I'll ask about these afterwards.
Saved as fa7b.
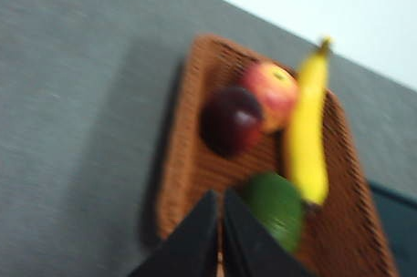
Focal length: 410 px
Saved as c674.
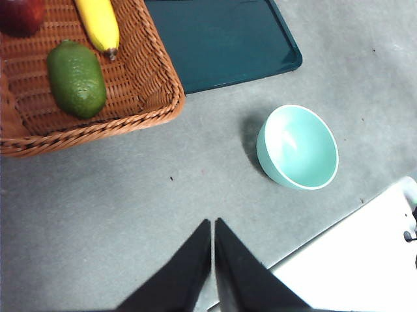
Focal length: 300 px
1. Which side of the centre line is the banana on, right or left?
left
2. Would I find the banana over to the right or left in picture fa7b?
right
